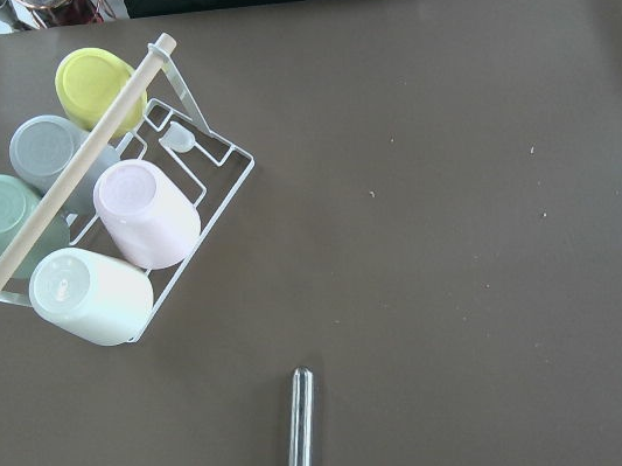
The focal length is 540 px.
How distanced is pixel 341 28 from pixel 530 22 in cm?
20.9

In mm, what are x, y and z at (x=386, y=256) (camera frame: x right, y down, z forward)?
(78, 24, 560)

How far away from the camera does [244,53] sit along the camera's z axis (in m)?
0.603

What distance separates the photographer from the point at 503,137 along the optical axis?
585 millimetres

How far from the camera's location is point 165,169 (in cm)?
57.5

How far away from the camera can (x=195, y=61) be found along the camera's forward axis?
600 millimetres

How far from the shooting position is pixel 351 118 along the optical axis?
58.8 cm

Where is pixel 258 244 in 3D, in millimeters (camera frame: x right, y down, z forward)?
(-55, 12, 561)

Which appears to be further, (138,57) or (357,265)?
(138,57)

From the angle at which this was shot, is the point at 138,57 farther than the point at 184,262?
Yes

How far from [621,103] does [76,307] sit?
22.69 inches

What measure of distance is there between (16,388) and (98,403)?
8.5 cm

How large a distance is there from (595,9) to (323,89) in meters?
0.317

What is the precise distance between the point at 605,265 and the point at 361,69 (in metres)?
0.326

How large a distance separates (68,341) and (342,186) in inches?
12.70

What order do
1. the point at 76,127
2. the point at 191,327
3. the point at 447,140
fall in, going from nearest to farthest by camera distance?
the point at 76,127 → the point at 191,327 → the point at 447,140

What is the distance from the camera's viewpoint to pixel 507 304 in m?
0.551

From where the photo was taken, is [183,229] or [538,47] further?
[538,47]

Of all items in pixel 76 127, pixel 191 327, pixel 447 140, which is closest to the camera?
pixel 76 127

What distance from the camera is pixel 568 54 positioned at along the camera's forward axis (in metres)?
0.603

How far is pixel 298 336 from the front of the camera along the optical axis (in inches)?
21.39

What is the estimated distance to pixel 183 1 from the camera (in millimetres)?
596

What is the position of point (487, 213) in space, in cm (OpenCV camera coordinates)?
(18.2, -2.1, 56.9)
